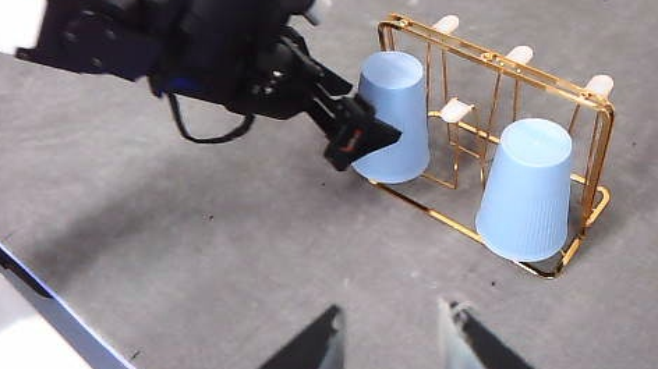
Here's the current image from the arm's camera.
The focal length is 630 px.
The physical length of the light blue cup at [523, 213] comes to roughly 4.8 inches.
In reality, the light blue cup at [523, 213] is 2.7 inches wide.
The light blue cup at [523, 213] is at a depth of 19.9 inches.
